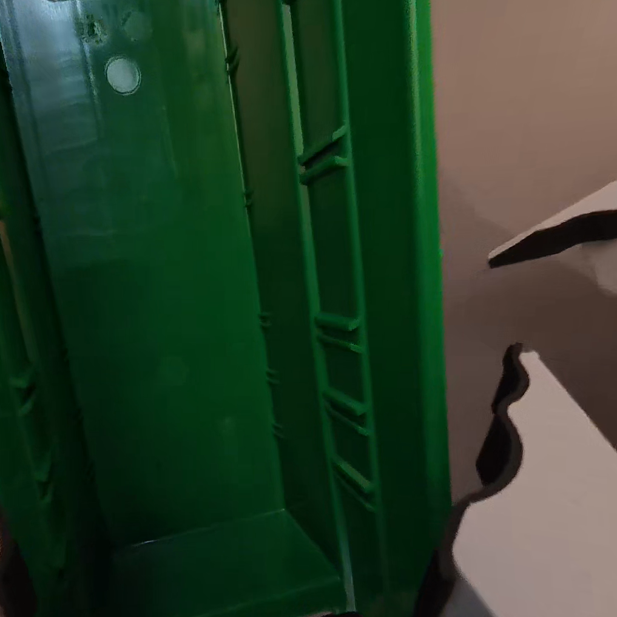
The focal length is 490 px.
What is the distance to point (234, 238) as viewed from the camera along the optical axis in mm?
186

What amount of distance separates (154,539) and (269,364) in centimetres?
8.6

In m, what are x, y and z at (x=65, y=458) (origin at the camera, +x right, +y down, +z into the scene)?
(-0.074, 0.046, 0.133)

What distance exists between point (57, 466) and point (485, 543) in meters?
0.108

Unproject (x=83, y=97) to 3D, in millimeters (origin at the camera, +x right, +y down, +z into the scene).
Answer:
(-76, -69, 164)

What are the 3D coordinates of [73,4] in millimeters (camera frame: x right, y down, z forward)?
(-77, -96, 162)

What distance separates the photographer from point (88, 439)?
16.9cm

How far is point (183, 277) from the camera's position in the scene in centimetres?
18.0

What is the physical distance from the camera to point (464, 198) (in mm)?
326

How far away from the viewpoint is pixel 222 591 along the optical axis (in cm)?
16.0

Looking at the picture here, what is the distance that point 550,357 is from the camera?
35.8 cm

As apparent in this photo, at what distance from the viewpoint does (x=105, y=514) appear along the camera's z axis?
173 millimetres

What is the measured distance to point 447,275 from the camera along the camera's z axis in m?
0.326

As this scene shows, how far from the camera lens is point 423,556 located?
0.121 meters
